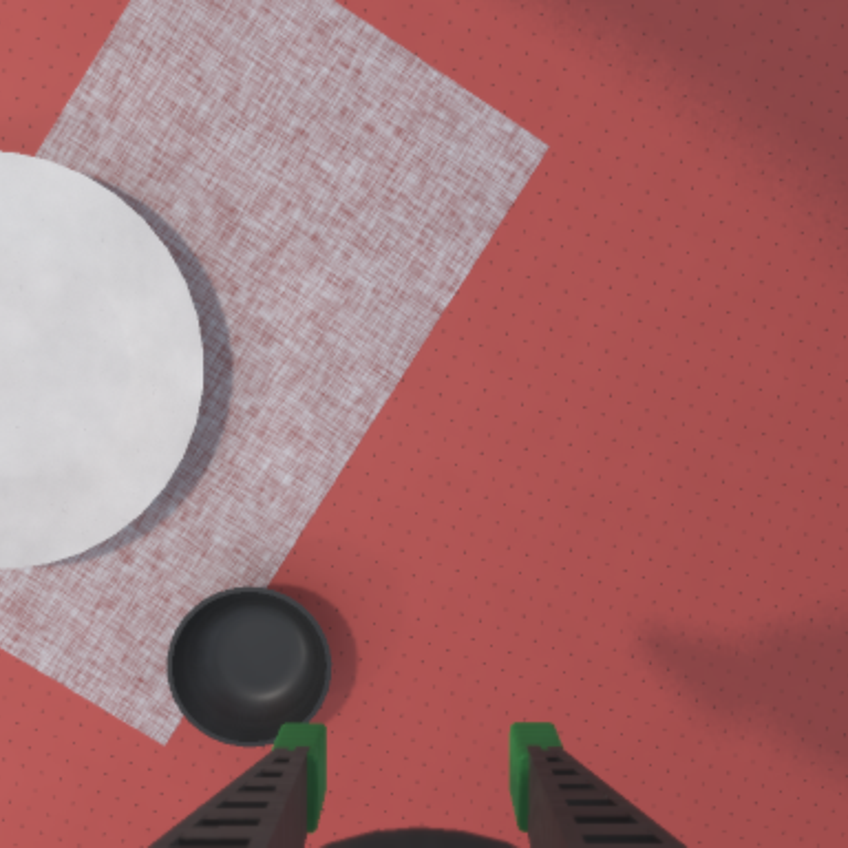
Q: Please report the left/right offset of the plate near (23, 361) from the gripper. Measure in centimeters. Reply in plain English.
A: Lining my fingers up with the plate near (23, 361) takes a sideways move of 22.7 cm left.
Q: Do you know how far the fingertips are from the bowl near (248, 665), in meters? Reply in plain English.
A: Right now, the bowl near (248, 665) is 0.276 m from the gripper tips.
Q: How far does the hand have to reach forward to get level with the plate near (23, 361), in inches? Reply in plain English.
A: Along where the gripper points, the separation between its tips and the plate near (23, 361) is 9.6 in.
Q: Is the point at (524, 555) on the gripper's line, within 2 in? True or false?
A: false
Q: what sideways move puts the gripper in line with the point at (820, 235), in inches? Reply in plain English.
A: For the fingers to line up with the point at (820, 235), the hand should shift 9.3 in right.
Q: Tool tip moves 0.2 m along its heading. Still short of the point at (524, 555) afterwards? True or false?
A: true
